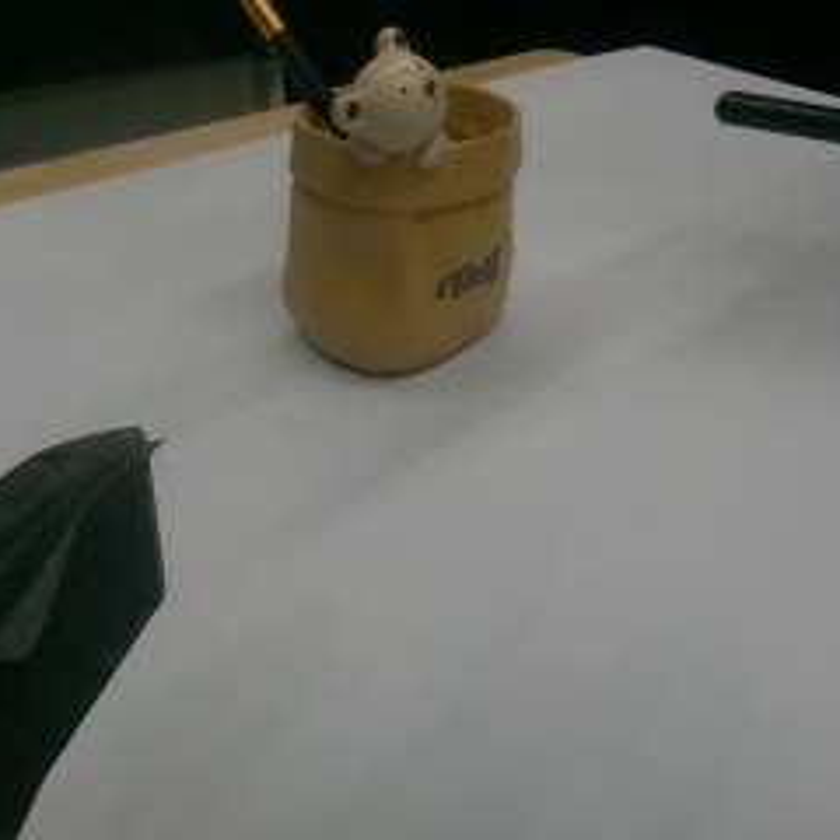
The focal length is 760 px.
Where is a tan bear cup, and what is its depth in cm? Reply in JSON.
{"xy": [400, 260], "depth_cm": 23.6}
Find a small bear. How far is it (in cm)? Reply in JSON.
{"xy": [390, 113], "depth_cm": 20.2}
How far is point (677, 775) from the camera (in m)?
0.16
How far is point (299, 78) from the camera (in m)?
0.24
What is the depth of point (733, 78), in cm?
57.1
